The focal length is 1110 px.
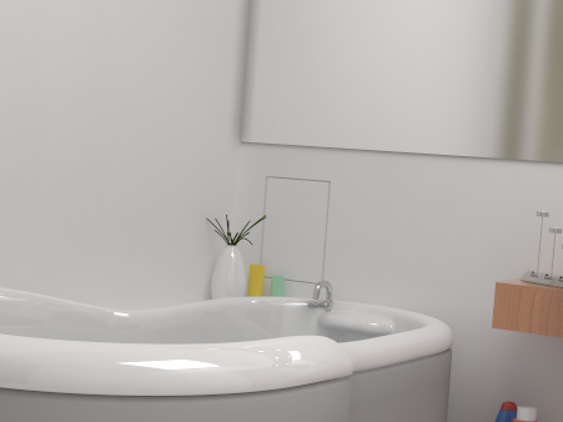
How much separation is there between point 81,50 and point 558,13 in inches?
53.1

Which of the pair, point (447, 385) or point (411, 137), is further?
point (411, 137)

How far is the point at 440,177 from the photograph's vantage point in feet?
11.0

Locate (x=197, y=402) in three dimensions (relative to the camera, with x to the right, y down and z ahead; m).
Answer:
(-0.14, 0.32, 1.84)

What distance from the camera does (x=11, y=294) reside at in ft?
8.52

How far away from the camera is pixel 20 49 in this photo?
2770 millimetres

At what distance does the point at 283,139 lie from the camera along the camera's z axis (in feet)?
11.9

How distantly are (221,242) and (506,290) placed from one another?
3.61 ft

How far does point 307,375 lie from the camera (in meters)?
2.00

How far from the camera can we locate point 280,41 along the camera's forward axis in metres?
3.62

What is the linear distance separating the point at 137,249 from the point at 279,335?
1.66 feet

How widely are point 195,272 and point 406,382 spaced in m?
0.99

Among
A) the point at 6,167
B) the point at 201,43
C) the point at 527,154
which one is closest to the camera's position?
the point at 6,167

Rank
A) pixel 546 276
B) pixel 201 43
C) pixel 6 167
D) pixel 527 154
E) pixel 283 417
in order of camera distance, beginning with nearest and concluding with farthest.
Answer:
pixel 283 417 → pixel 6 167 → pixel 546 276 → pixel 527 154 → pixel 201 43

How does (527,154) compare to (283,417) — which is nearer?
(283,417)

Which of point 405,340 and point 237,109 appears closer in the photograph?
point 405,340

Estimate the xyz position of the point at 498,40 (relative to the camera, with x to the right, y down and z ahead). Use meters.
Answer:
(0.64, -0.50, 3.26)

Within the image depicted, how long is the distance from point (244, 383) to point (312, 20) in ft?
6.29

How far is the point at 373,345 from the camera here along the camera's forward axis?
2.65 meters

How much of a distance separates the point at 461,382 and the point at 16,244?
138 cm

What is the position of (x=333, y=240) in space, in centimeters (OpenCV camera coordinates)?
(17, 9, 354)

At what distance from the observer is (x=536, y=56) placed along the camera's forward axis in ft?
10.5

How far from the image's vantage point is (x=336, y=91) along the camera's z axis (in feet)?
11.6
